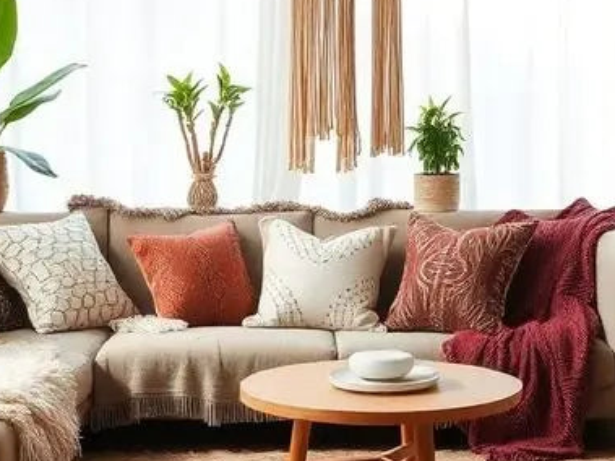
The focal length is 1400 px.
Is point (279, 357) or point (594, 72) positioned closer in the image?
point (279, 357)

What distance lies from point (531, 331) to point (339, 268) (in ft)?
2.25

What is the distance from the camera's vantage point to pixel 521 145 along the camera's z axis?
17.3ft

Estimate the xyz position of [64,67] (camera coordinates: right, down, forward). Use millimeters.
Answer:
(-906, -607, 5198)

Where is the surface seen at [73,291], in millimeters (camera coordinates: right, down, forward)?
(-764, 199, 4569)

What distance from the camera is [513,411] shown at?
4288mm

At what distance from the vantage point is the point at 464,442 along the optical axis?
443 centimetres

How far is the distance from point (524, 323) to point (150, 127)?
1654 mm

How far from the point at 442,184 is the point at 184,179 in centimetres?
102

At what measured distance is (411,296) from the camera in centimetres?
458

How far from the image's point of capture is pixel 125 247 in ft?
16.2

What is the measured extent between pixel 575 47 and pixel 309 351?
174 centimetres

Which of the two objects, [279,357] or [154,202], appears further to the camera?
[154,202]

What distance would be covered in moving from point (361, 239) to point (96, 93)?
1242 mm

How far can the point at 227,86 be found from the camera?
500cm

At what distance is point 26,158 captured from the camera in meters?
4.87

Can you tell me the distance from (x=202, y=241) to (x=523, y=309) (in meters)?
1.11

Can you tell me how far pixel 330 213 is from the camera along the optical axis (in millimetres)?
4972

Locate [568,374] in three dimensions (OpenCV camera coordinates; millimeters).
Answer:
(795, 437, 4244)

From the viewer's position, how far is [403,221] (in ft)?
16.3
